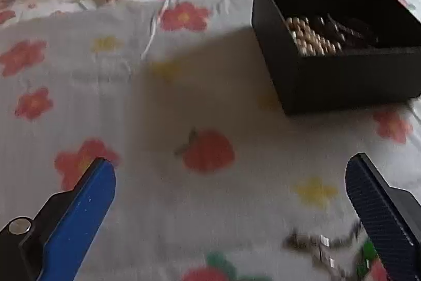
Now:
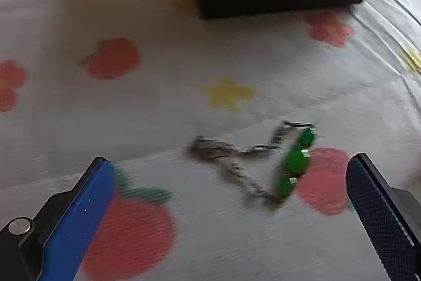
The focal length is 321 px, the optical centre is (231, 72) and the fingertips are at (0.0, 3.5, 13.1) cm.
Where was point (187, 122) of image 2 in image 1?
[283, 217]
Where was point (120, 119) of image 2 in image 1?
[223, 214]
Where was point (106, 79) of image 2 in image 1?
[203, 173]
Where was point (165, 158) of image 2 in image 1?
[266, 249]
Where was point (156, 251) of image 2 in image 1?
out of view
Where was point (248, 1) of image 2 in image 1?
[328, 102]
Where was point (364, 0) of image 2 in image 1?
out of view
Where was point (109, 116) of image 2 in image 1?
[212, 210]
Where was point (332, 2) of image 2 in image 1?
[396, 99]
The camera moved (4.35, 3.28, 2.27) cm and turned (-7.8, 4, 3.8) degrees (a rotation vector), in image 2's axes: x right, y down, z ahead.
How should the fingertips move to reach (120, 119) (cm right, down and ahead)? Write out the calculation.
Match in image 1: (223, 214)
Lens distortion: large, but it mostly cancels out here
Without the rotation = (223, 214) rotated by (7.8, -4, -3.8) degrees = (209, 166)
Parallax in x = 209 - 120 = 89 px
Pixels from centre = 209 - 231 = -22 px
Depth = (focal length * move right - pixels from centre * move ahead) / parallax = (321 * 4.35 - (-22) * 2.27) / 89 = (1396.35 - (-49.94)) / 89 = 1446.29 / 89 = 16.3 cm
Right of the camera: about -5.9 cm
Down from the camera: about 2.5 cm
Offset = (right, down, depth) - fingertips = (-5.9, 2.5, 16.3) - (0.0, 3.5, 13.1) = (-5.9, -1.0, 3.2) cm
Between the fingers? no
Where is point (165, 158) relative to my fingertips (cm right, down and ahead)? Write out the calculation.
Match in image 1: (266, 249)
Lens distortion: too large to triangulate
Depth by eye: about 14.2 cm
Right of the camera: about -3.0 cm
Down from the camera: about 4.0 cm
Offset = (right, down, depth) - fingertips = (-3.0, 4.0, 14.2) - (0.0, 3.5, 13.1) = (-3.0, 0.5, 1.1) cm
Between the fingers? maybe
